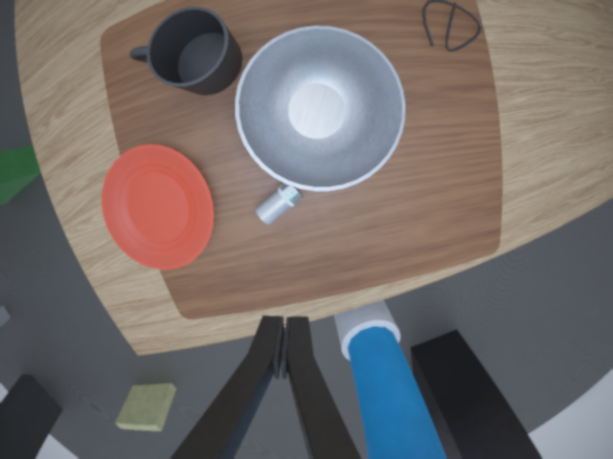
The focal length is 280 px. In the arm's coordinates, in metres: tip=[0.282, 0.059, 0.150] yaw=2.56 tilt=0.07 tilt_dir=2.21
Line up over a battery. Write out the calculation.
Battery: at (278, 203)
Spot straight below the gripper: (288, 203)
Error right in the image ≈ -0.011 m
Error up in the image ≈ 0.000 m
Image right, in the arm's axes = (cos(yaw), sin(yaw)) = (cos(2.56), sin(2.56)) = (-0.836, 0.549)
Image up, in the arm's axes = (-sin(yaw), cos(yaw)) = (-0.549, -0.836)
Move = error right · image right + error up · image up = -0.011 · (-0.836, 0.549) + 0.000 · (-0.549, -0.836) = (0.009, -0.006) m
New position = tip + move = (0.282, 0.059) + (0.009, -0.006) = (0.291, 0.053) m
Length of the move = √(0.009² + (-0.006)²) = 0.011 m
Already lined up (within 0.02 m)? 0.011 < 0.02, so yes
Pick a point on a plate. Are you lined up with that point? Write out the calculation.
Plate: at (157, 207)
Spot straight below the gripper: (288, 203)
Error right in the image ≈ -0.164 m
Error up in the image ≈ -0.005 m
Image right, in the arm's axes = (cos(yaw), sin(yaw)) = (cos(2.56), sin(2.56)) = (-0.836, 0.549)
Image up, in the arm's axes = (-sin(yaw), cos(yaw)) = (-0.549, -0.836)
Move = error right · image right + error up · image up = -0.164 · (-0.836, 0.549) + (-0.005) · (-0.549, -0.836) = (0.140, -0.086) m
New position = tip + move = (0.282, 0.059) + (0.140, -0.086) = (0.422, -0.027) m
Length of the move = √(0.140² + (-0.086)²) = 0.164 m
Lined up (within 0.02 m)? 0.164 ≥ 0.02, so no
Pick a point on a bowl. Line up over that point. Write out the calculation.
Bowl: at (320, 108)
Spot straight below the gripper: (288, 203)
Error right in the image ≈ 0.036 m
Error up in the image ≈ 0.102 m
Image right, in the arm's axes = (cos(yaw), sin(yaw)) = (cos(2.56), sin(2.56)) = (-0.836, 0.549)
Image up, in the arm's axes = (-sin(yaw), cos(yaw)) = (-0.549, -0.836)
Move = error right · image right + error up · image up = 0.036 · (-0.836, 0.549) + 0.102 · (-0.549, -0.836) = (-0.086, -0.066) m
New position = tip + move = (0.282, 0.059) + (-0.086, -0.066) = (0.196, -0.007) m
Length of the move = √((-0.086)² + (-0.066)²) = 0.108 m
Already lined up (within 0.02 m)? 0.108 ≥ 0.02, so no
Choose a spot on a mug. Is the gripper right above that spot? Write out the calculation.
Mug: at (192, 52)
Spot straight below the gripper: (288, 203)
Error right in the image ≈ -0.107 m
Error up in the image ≈ 0.177 m
Image right, in the arm's axes = (cos(yaw), sin(yaw)) = (cos(2.56), sin(2.56)) = (-0.836, 0.549)
Image up, in the arm's axes = (-sin(yaw), cos(yaw)) = (-0.549, -0.836)
Move = error right · image right + error up · image up = -0.107 · (-0.836, 0.549) + 0.177 · (-0.549, -0.836) = (-0.008, -0.207) m
New position = tip + move = (0.282, 0.059) + (-0.008, -0.207) = (0.274, -0.148) m
Length of the move = √((-0.008)² + (-0.207)²) = 0.207 m
Lined up (within 0.02 m)? 0.207 ≥ 0.02, so no
